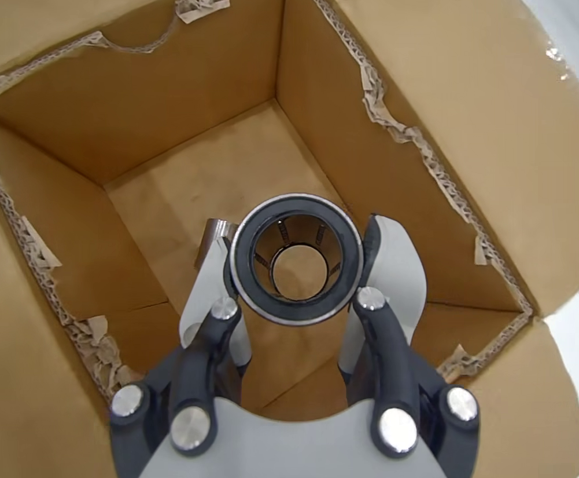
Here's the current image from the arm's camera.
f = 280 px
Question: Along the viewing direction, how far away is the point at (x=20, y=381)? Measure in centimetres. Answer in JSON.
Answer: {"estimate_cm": 12.6}

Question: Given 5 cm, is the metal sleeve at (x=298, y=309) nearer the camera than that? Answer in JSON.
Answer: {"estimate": false}

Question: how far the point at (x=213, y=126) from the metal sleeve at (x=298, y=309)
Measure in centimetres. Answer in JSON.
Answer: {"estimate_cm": 27.7}

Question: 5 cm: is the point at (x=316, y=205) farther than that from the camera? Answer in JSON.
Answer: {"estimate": true}

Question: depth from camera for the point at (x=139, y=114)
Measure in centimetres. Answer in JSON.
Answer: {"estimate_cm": 23.7}

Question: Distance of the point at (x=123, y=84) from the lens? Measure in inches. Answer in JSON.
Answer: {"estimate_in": 7.9}

